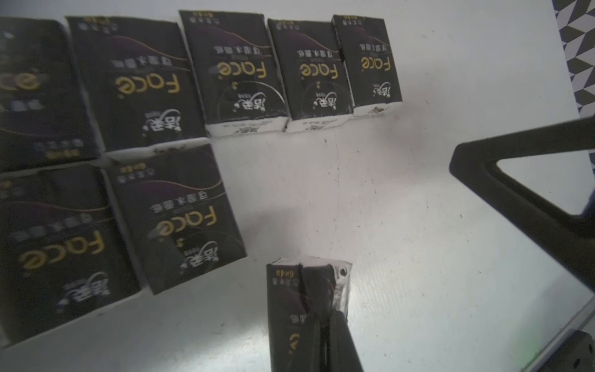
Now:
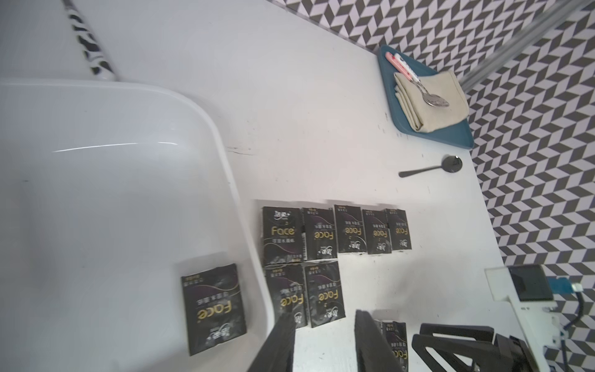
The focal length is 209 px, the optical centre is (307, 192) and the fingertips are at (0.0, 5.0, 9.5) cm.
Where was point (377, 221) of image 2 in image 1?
[311, 44]
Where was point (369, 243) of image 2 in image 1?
[293, 95]
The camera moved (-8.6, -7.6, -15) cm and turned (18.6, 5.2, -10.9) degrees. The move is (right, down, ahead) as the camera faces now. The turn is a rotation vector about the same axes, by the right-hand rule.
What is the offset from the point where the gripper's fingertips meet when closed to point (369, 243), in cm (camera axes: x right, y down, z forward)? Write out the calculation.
Match in image 1: (293, 95)
Lens distortion: small, but non-square pixels can throw off triangulation
Depth by eye ≈ 30.3 cm
Right of the camera ≈ 9.0 cm
Down from the camera ≈ 6.8 cm
From the fingertips = (right, down, depth) - fingertips = (9.0, 6.8, 30.3) - (0.0, 5.0, 9.5) = (9.0, 1.8, 20.8) cm
Is that point where the fingertips would close? no
